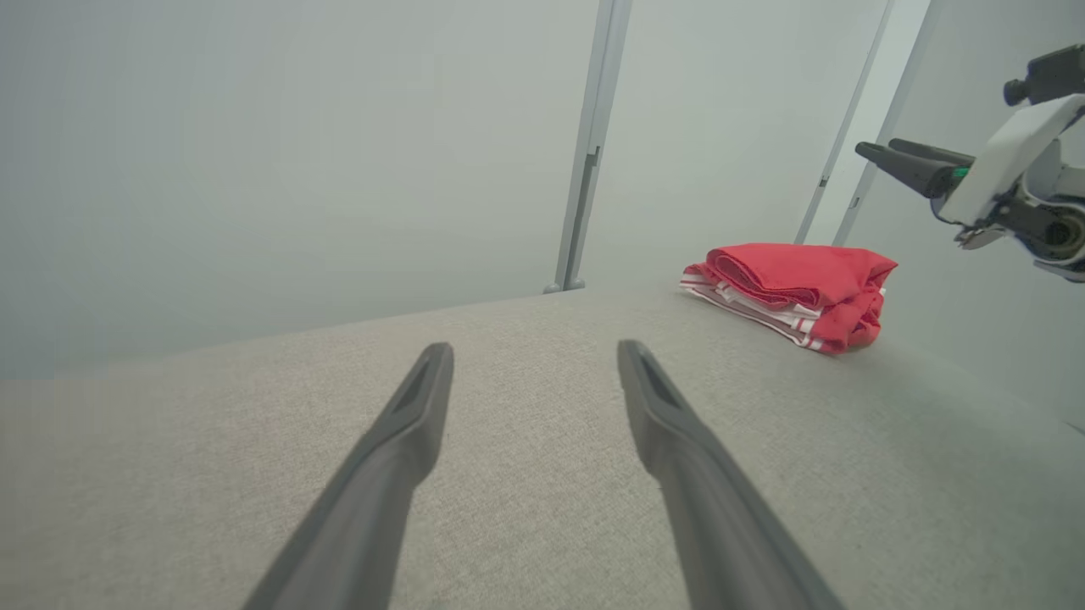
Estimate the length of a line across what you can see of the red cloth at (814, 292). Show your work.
Real size ~ 22.0 cm
Edge pixels: (700, 263), (881, 309)
Apparent size = sqrt((881 - 700)**2 + (309 - 263)**2) = 187 px
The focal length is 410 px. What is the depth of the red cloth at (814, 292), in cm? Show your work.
Distance from the camera = focal length * real size / apparent size = 410 * 22.0 / 187 = 48.2 cm
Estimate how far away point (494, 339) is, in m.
0.340
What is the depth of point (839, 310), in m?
0.425
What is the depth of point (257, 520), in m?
0.171
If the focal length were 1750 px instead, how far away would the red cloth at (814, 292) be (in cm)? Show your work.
Distance from the camera = focal length * real size / apparent size = 1750 * 22.0 / 187 = 205.9 cm
